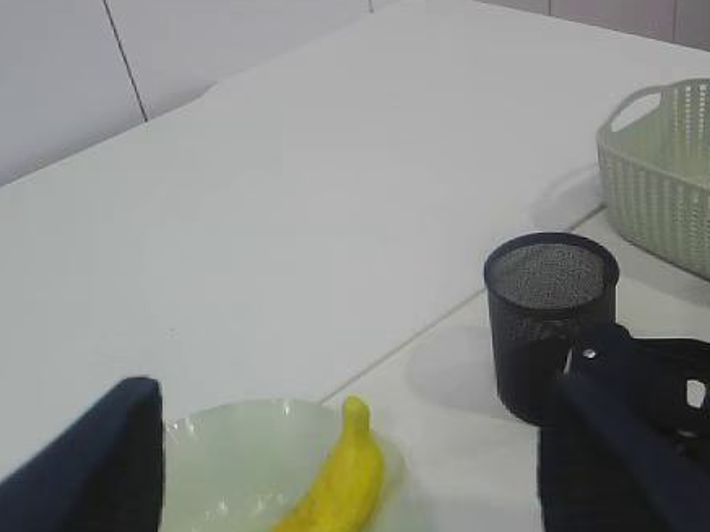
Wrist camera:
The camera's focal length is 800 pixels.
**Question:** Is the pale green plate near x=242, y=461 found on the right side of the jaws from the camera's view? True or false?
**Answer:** False

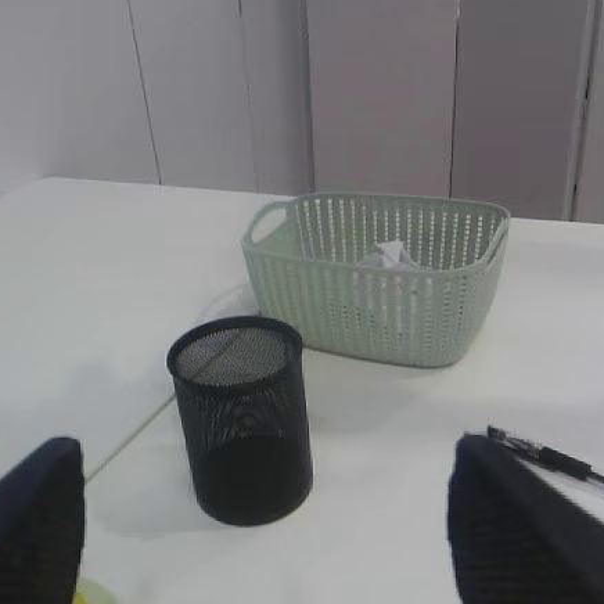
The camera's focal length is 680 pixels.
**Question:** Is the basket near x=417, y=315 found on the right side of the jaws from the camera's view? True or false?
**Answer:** True

